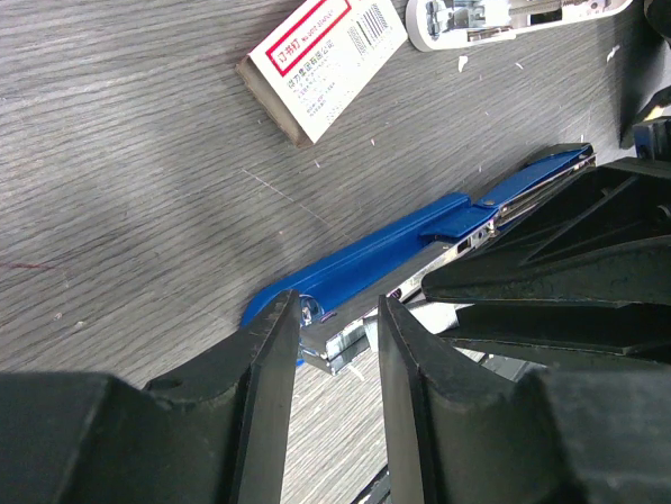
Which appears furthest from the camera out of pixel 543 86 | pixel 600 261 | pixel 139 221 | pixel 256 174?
pixel 543 86

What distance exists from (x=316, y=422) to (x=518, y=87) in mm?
240

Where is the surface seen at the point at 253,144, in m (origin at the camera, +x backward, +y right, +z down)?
(-0.165, -0.031, -0.040)

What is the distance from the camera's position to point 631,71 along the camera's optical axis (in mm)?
418

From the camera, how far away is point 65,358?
0.13m

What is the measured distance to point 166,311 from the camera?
152mm

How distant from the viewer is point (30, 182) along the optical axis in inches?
4.78

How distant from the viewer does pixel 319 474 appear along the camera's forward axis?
0.21 m

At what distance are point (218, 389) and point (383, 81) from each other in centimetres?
17.3

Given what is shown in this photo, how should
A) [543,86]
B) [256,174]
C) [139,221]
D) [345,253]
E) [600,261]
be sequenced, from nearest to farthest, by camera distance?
[600,261], [139,221], [256,174], [345,253], [543,86]

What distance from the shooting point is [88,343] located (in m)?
0.14

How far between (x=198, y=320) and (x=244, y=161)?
0.198ft

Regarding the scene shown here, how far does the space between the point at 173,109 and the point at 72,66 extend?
0.098 feet

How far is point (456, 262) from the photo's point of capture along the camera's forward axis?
0.537 feet

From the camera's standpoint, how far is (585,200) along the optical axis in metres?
0.16

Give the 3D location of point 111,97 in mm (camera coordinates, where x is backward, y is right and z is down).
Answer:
(-131, -67, -46)

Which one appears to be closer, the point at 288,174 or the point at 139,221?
the point at 139,221

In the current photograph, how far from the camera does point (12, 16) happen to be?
114 millimetres

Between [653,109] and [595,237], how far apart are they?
344 millimetres

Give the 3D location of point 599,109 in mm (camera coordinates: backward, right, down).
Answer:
(-380, 232, -125)

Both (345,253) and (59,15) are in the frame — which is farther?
(345,253)

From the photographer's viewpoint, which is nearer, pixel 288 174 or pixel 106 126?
pixel 106 126

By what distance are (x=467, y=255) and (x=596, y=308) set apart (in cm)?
4.6
